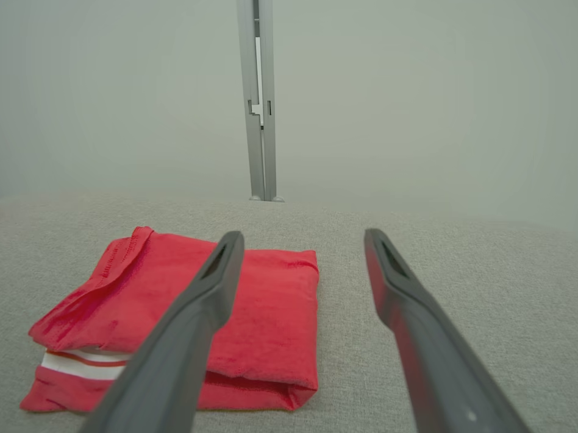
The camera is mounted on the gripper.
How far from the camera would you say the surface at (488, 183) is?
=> 29.7 inches
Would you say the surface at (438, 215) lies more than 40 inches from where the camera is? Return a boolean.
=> false
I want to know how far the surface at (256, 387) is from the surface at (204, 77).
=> 29.6 inches
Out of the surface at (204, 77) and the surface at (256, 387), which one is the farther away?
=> the surface at (204, 77)
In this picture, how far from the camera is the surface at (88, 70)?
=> 31.4 inches
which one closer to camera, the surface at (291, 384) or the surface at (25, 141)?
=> the surface at (291, 384)
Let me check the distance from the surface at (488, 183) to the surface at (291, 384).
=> 30.5 inches
